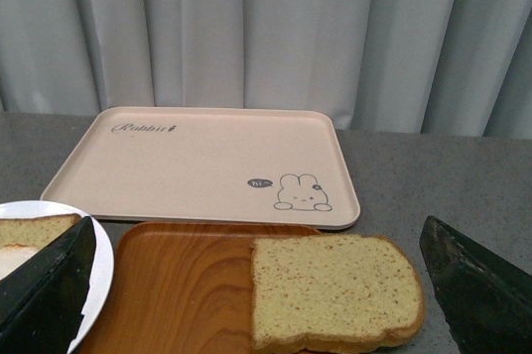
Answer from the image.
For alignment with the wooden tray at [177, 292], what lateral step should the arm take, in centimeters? 5 left
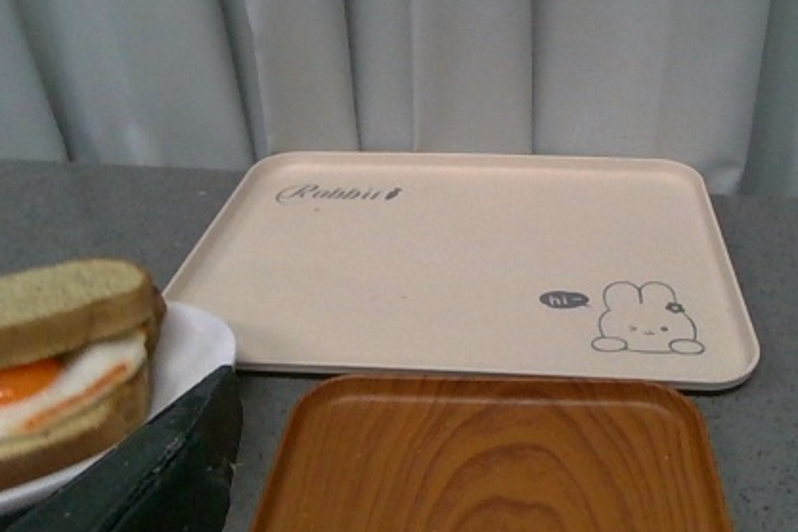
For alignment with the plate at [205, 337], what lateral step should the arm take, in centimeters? 16 left
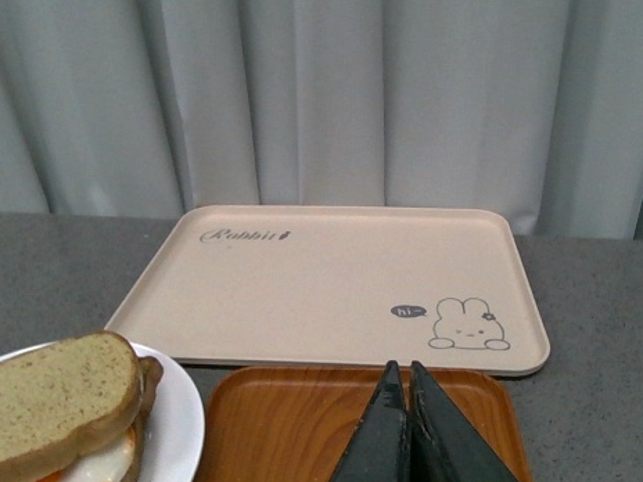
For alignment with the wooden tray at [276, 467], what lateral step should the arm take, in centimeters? 5 left
